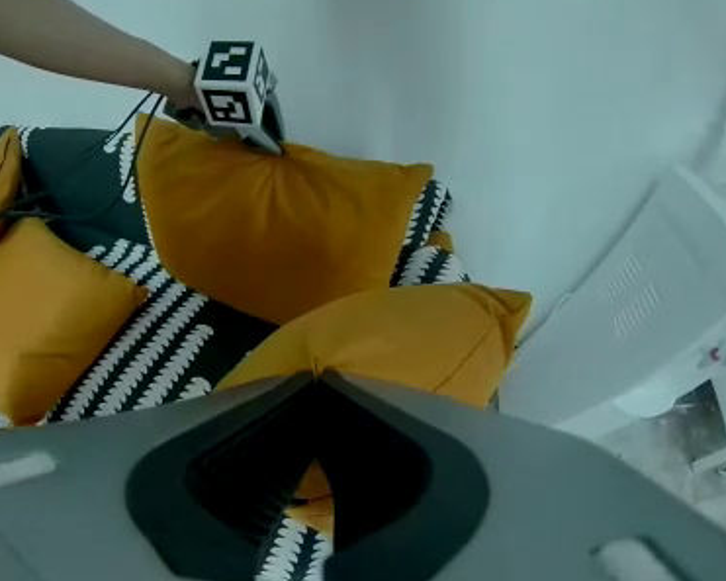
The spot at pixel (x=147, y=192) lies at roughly 0.430 m from the camera.
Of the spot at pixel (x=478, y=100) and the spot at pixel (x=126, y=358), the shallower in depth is the spot at pixel (x=478, y=100).
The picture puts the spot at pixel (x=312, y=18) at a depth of 0.341 m.
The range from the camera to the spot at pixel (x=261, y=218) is 0.426 m.
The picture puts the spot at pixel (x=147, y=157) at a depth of 0.408 m.
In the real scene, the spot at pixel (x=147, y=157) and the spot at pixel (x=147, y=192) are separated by 0.065 m, point to point.
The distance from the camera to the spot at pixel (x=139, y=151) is 0.409 m.
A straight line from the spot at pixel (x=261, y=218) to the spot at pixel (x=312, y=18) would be 0.338 m long.
